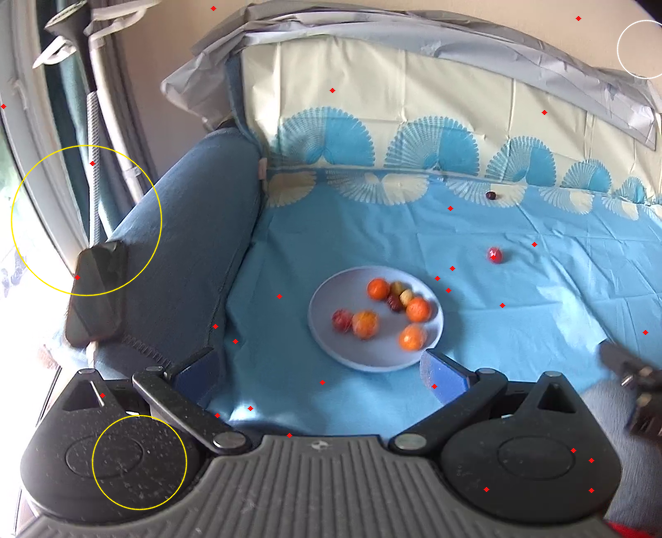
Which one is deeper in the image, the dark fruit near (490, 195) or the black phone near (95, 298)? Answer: dark fruit
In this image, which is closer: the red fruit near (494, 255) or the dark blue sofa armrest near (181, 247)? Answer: dark blue sofa armrest
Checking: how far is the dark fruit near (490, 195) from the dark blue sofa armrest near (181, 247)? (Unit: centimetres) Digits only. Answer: 72.0
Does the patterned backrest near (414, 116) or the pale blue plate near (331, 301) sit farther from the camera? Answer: patterned backrest
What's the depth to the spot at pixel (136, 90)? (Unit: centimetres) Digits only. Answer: 76.6
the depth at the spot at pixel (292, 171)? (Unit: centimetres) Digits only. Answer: 76.1
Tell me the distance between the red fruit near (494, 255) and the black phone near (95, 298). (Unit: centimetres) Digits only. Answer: 63.4
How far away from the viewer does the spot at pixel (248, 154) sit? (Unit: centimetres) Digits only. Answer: 67.7
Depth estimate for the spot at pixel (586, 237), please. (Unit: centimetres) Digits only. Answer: 56.5
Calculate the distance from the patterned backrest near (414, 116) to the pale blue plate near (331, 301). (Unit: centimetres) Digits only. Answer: 53.1
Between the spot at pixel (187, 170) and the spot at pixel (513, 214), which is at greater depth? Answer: spot at pixel (513, 214)
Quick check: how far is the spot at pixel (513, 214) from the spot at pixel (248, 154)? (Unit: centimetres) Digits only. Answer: 66.2
